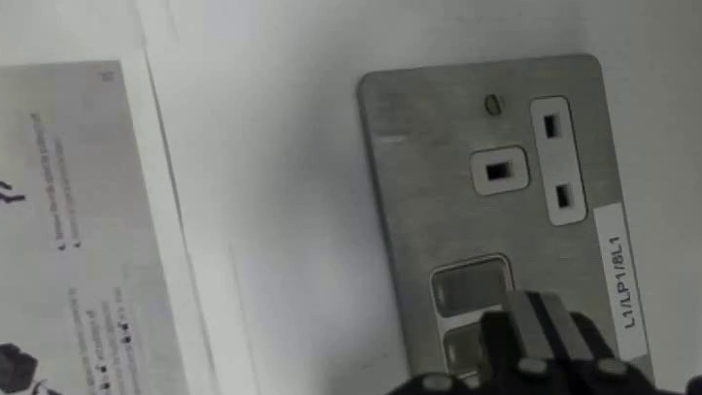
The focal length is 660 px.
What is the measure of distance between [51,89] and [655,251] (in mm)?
185

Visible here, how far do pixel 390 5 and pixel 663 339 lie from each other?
14.0 centimetres

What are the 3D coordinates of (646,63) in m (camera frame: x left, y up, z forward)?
(-0.101, 0.046, 0.224)

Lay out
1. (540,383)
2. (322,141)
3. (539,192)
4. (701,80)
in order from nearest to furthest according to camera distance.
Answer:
1. (540,383)
2. (322,141)
3. (539,192)
4. (701,80)

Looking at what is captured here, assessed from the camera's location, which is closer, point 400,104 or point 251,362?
point 251,362

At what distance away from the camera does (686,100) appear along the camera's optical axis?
22.9 cm

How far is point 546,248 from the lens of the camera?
20.2 cm

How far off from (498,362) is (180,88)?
0.103 m

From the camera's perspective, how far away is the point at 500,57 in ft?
0.674

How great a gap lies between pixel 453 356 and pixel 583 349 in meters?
0.063

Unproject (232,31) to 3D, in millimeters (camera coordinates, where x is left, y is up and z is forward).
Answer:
(30, 42, 178)

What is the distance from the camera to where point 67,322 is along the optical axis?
0.156 metres

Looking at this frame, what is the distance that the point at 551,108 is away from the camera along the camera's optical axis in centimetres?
20.8

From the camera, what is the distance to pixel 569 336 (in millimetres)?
134

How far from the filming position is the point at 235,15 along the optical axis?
0.179 metres

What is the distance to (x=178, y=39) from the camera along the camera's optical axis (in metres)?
0.173

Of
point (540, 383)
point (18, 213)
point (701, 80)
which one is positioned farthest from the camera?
point (701, 80)

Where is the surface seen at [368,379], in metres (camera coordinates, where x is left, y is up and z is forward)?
(-0.005, -0.050, 0.179)

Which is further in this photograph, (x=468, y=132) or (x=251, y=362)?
(x=468, y=132)

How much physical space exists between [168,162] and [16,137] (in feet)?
0.106

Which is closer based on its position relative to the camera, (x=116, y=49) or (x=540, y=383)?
(x=540, y=383)

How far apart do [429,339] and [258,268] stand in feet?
0.173

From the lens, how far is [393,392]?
0.381ft
